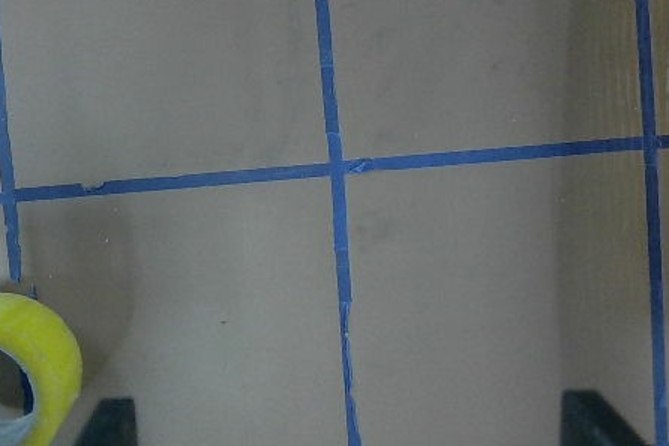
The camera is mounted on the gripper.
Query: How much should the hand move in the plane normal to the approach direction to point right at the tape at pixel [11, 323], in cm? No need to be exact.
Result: 20 left / 8 down
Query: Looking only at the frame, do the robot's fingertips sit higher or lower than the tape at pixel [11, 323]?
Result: lower
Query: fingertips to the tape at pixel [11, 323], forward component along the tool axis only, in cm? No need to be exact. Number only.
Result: 29
